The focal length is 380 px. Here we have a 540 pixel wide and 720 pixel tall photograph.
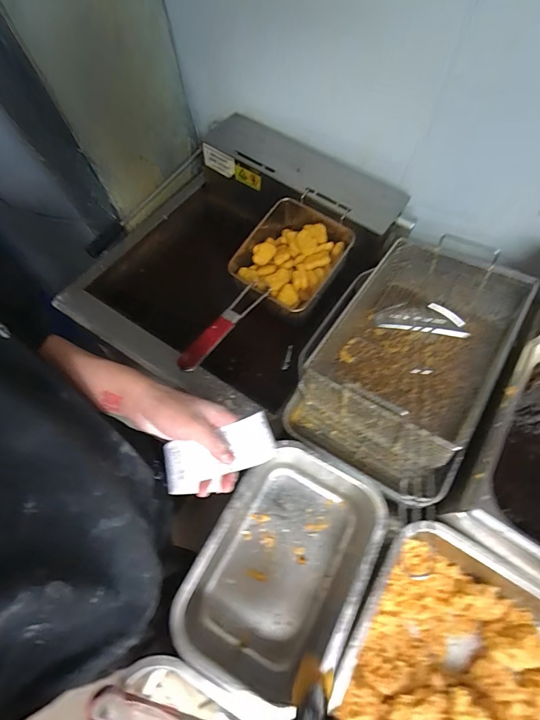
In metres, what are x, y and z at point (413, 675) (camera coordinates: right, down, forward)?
(0.205, 0.453, 0.539)

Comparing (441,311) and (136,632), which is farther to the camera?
(441,311)

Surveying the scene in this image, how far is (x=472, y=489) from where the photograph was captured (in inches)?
20.83

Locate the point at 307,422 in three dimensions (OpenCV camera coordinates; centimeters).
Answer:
(6.7, 11.3, 68.2)

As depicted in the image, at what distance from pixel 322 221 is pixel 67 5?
0.55m

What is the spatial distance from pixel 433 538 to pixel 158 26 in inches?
42.24

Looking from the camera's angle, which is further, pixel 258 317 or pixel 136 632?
pixel 258 317

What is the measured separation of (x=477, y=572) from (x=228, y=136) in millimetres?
1060

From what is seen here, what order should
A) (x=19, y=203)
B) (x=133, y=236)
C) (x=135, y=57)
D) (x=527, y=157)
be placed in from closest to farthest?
(x=527, y=157) < (x=135, y=57) < (x=133, y=236) < (x=19, y=203)

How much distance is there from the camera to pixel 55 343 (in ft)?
1.40

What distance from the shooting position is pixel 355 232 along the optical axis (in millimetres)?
786

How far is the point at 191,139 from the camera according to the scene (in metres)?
0.99

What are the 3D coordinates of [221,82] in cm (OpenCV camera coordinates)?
(-11.7, -67.6, 91.5)

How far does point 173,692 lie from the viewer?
52.8 centimetres

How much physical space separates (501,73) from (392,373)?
1.464 ft

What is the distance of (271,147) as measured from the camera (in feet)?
2.90

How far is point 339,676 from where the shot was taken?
471 mm

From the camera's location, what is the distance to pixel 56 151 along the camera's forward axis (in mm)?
787

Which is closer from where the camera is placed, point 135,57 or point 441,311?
point 441,311

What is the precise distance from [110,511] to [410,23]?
60.7 cm

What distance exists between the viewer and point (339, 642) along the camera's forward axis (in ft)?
1.61

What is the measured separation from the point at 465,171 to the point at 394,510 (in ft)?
2.06

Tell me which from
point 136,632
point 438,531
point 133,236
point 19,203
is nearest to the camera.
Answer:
point 136,632
